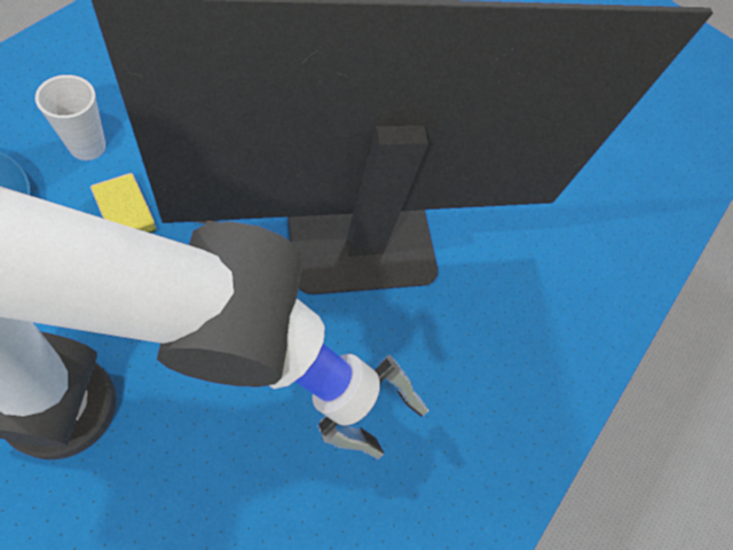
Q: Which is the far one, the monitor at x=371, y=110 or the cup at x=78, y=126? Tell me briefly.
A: The farther one is the cup.
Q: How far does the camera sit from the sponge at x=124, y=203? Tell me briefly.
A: The camera is 0.822 meters from the sponge at x=124, y=203.
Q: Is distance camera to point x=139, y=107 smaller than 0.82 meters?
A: yes
